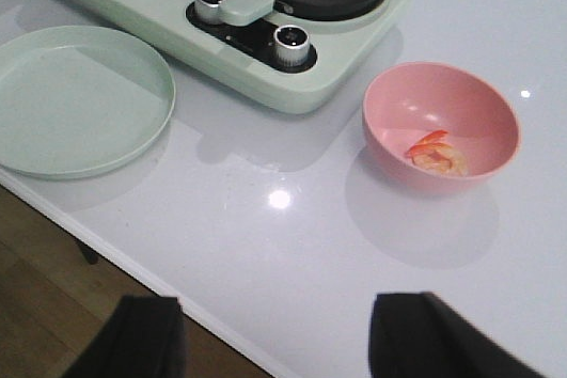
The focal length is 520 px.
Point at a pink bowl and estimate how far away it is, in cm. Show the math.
Location: (415, 98)
Edges: (364, 128), (518, 128)
Span in pixels = 518 - 364 = 154 px
Actual span ≈ 13.4 cm
Depth = focal length · actual span / span in pixels = 520 · 13.4 / 154 = 45.2 cm
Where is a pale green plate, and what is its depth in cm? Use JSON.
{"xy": [67, 101], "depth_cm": 48.8}
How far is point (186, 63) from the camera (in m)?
0.50
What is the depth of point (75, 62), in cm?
51.7
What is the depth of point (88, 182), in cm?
44.5
